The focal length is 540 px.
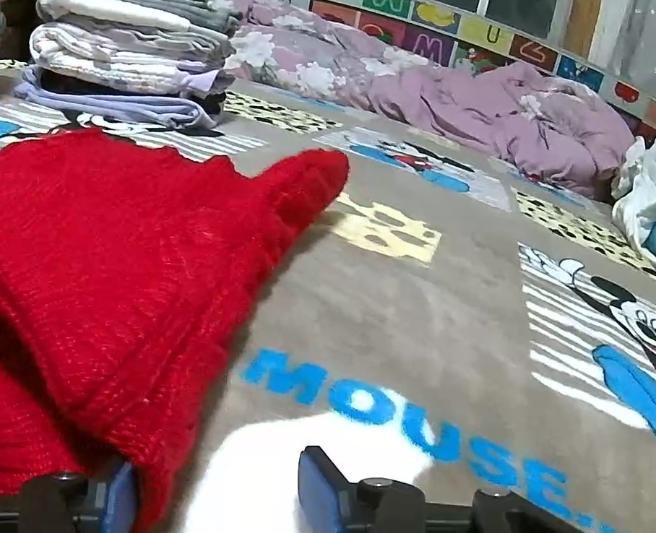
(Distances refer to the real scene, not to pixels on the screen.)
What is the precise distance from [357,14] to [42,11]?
1349 mm

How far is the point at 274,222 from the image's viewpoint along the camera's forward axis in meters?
0.30

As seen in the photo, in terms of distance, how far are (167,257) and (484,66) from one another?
169.9 centimetres

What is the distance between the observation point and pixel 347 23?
1723mm

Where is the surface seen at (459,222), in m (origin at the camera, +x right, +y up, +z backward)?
(0.139, 0.047, -0.554)

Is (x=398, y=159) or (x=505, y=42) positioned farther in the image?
(x=505, y=42)

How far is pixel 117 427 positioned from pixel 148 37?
58.4cm

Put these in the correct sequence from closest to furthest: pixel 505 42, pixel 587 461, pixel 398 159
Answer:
pixel 587 461 < pixel 398 159 < pixel 505 42

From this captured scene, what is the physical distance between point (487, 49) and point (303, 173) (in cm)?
155.0

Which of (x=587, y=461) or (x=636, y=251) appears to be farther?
(x=636, y=251)

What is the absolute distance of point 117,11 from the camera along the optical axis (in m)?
0.57

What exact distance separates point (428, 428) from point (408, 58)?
5.315 ft

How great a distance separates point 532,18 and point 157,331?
1.87 m

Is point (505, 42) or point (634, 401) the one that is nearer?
point (634, 401)

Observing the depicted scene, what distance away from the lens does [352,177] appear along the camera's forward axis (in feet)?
1.95

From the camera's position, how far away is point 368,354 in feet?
0.82

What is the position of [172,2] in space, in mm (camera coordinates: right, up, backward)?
(-176, 333, -590)

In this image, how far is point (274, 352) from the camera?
0.754 feet

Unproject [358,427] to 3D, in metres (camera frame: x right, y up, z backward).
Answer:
(0.013, -0.060, -0.198)

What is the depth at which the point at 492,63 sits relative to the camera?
164.7cm

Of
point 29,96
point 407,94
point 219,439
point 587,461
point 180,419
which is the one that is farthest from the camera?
point 407,94

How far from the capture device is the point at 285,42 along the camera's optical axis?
4.934 ft

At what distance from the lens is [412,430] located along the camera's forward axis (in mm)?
207
